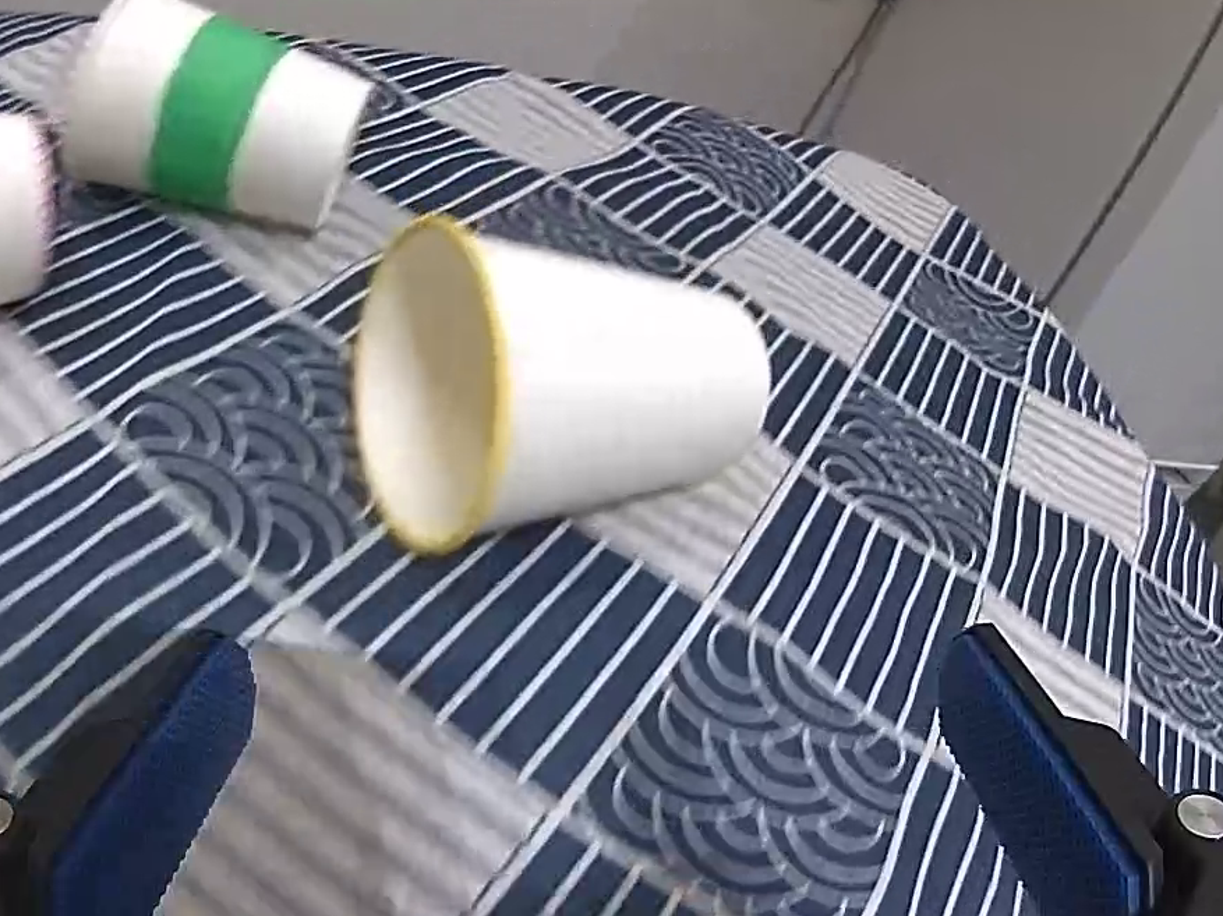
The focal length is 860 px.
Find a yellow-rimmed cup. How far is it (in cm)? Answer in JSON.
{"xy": [589, 403], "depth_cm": 18.3}
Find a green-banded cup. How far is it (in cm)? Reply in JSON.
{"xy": [211, 123], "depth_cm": 23.6}
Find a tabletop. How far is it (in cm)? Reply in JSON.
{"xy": [728, 863], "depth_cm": 17.1}
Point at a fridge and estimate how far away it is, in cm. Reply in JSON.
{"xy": [1215, 56], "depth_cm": 51.7}
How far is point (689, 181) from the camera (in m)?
0.409
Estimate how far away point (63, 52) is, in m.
0.321
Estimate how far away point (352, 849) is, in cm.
14.9
